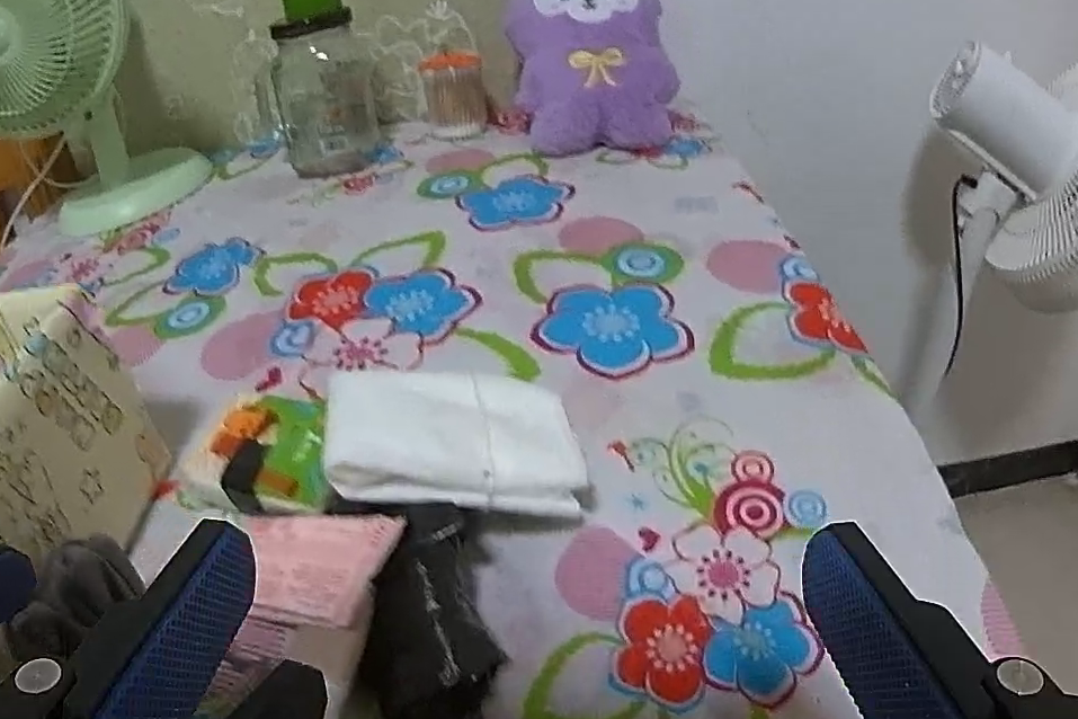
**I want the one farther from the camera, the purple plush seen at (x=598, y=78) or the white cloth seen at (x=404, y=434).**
purple plush

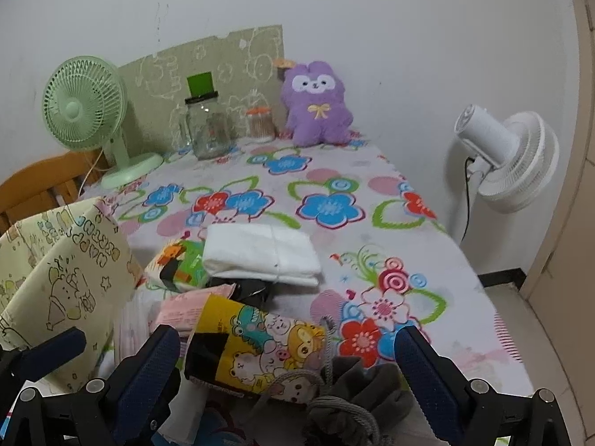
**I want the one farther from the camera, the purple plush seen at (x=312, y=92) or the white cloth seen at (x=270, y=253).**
purple plush

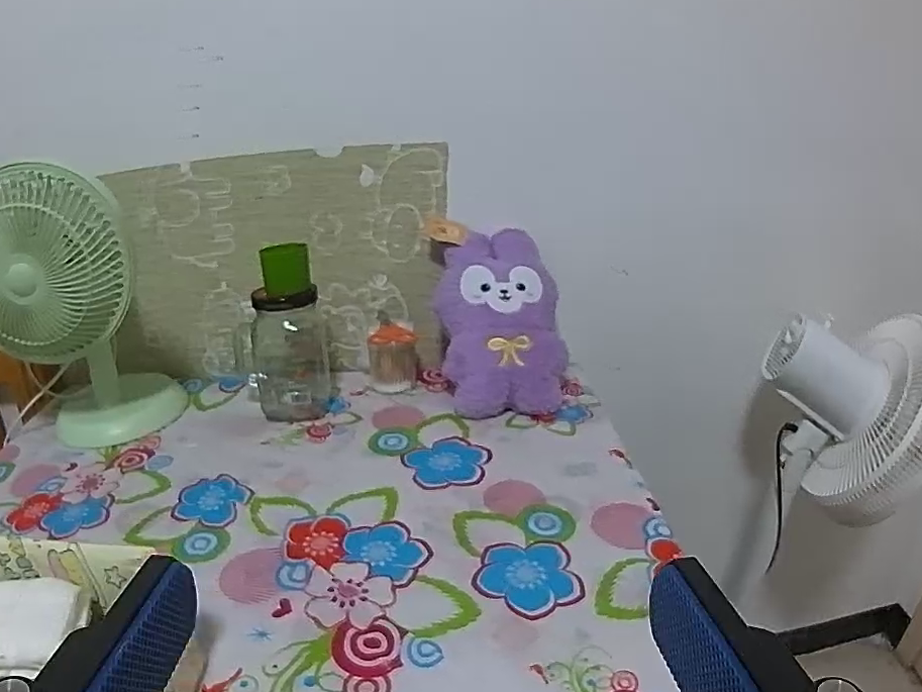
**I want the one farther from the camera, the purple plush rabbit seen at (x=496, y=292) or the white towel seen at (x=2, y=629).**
purple plush rabbit

